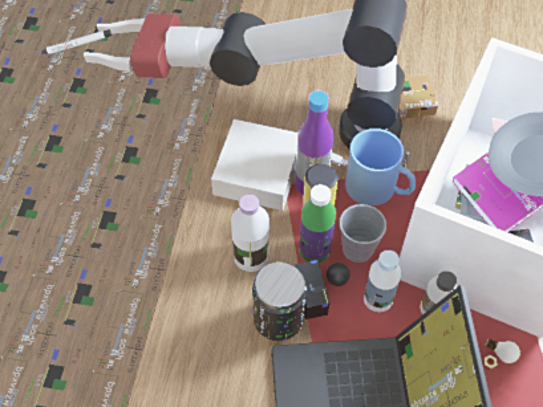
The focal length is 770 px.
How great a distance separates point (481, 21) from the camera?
163.9cm

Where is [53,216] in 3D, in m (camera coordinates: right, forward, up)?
(-0.690, 2.458, -0.043)

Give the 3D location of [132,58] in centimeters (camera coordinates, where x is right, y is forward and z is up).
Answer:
(-24.8, 139.0, 25.8)

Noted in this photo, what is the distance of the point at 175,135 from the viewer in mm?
2644

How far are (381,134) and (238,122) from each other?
0.868ft

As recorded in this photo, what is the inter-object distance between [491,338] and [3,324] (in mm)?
1535

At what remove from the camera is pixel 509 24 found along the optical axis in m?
1.635

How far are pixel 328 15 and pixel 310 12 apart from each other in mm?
390

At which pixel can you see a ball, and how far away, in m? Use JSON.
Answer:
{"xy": [337, 275], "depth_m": 1.254}

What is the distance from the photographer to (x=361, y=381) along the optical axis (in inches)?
46.33

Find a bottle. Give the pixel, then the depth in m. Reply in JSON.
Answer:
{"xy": [317, 226], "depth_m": 1.207}

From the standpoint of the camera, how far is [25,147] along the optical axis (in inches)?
102.78

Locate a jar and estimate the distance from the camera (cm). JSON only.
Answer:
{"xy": [279, 301], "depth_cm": 112.8}

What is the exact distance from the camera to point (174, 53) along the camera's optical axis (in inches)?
54.96

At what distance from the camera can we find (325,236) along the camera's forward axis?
124.0cm

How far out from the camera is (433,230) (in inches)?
44.76

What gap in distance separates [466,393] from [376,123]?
20.93 inches
